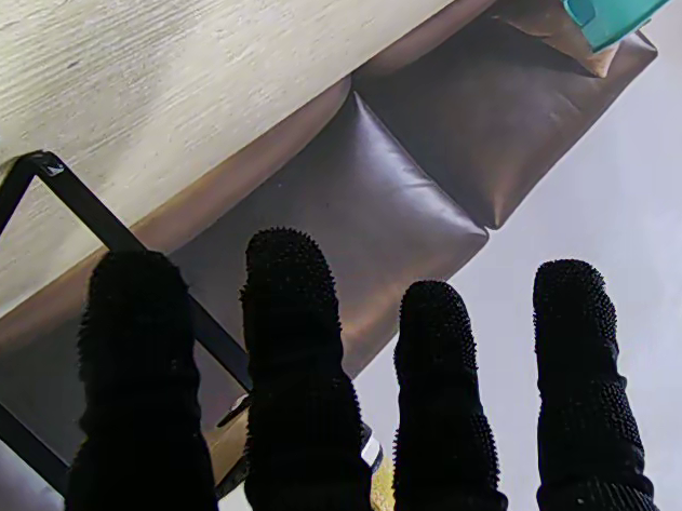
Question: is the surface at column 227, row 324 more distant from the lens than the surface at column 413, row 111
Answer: No.

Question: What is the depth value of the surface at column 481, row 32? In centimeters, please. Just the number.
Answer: 67.1

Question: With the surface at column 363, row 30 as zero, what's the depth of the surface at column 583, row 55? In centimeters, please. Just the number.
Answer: 18.6

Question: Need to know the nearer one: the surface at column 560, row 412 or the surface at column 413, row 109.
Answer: surface at column 560, row 412

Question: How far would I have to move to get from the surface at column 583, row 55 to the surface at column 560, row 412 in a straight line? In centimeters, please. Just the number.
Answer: 70.1

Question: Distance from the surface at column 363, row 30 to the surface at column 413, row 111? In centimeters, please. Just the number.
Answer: 12.6

